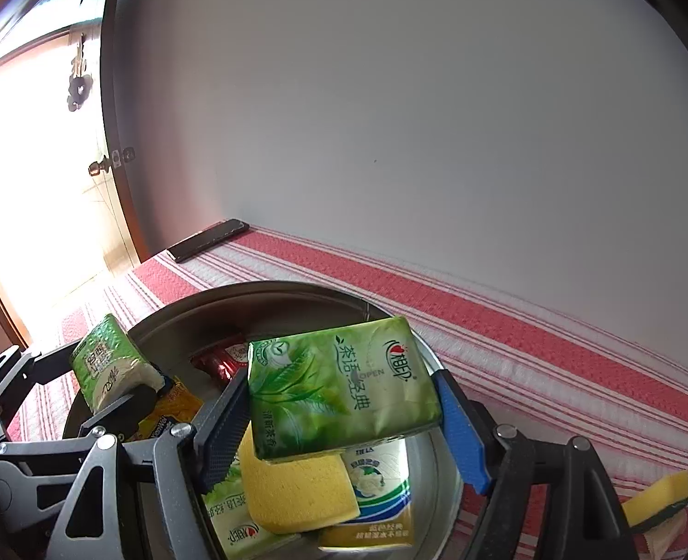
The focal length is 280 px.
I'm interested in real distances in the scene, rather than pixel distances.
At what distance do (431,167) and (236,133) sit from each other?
1.128 ft

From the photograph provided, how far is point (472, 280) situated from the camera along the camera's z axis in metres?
0.33

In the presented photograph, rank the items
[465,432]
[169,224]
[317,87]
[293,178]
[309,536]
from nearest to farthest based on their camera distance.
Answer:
[465,432]
[309,536]
[317,87]
[293,178]
[169,224]

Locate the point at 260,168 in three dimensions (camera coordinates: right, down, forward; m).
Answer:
(-0.138, -0.188, 0.437)

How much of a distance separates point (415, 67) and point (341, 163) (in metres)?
0.16

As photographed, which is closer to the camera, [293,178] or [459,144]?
[459,144]

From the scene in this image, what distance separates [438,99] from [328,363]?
0.946ft

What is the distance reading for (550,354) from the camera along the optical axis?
226mm

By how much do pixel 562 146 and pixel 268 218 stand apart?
0.45 meters

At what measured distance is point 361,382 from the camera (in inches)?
3.99

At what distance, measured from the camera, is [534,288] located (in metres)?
0.29

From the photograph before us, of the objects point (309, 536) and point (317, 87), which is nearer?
point (309, 536)

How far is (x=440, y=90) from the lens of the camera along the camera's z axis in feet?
0.79

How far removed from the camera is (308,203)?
1.379ft

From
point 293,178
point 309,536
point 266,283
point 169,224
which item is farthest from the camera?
point 169,224

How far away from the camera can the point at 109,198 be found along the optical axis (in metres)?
0.64

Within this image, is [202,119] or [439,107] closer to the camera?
[439,107]

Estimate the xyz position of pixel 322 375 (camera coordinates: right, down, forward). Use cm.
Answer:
(-0.8, 3.6, 10.3)

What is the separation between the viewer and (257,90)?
0.36m

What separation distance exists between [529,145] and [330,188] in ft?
0.87

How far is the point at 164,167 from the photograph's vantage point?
61.2 centimetres

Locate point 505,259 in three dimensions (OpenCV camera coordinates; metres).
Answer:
(0.189, -0.026, 0.295)

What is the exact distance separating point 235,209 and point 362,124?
322 millimetres
